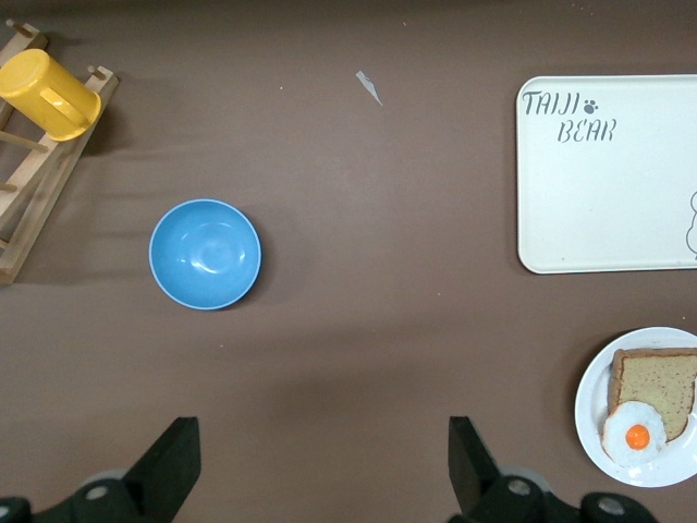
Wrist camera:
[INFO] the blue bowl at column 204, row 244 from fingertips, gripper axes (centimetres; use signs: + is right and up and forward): [-18.1, 5.7, 38.7]
